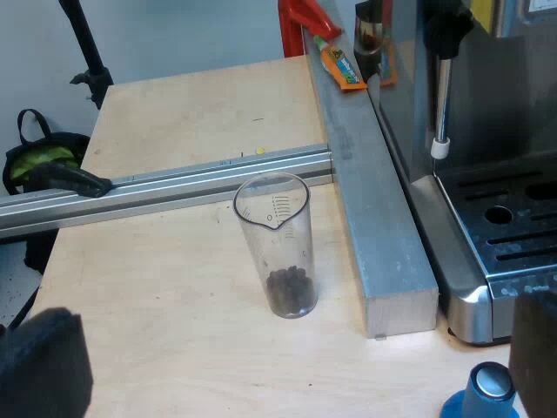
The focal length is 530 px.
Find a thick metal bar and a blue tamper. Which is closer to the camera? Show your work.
Thick metal bar: pixel (213, 182), depth ≈ 51.3 cm
Blue tamper: pixel (488, 396), depth ≈ 26.1 cm
Comparison: 26.1 < 51.3
Answer: blue tamper
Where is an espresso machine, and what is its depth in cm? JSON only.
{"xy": [466, 109], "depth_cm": 39.5}
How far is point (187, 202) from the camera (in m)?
0.53
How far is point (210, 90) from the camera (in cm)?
69.0
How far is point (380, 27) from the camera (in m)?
0.58
